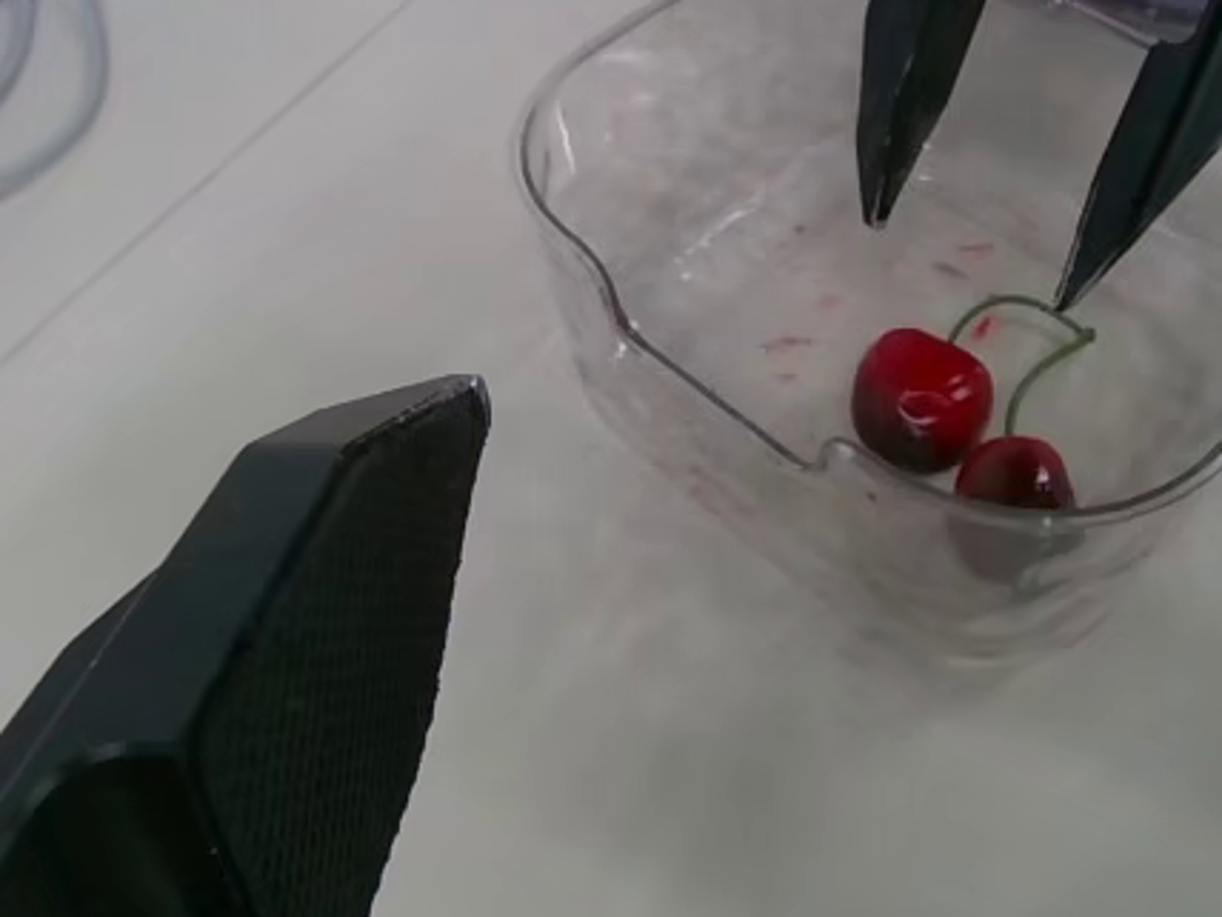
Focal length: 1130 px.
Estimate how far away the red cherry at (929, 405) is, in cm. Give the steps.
Actual span ≈ 3.0 cm
Edge pixels: (857, 377), (982, 427)
Apparent span = sqrt((982 - 857)^2 + (427 - 377)^2) = 135 px
Distance from the camera = focal length * actual span / apparent span = 1130 * 3.0 / 135 = 25.1 cm
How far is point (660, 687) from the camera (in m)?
0.225
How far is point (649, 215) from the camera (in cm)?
29.7
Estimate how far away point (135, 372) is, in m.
0.274
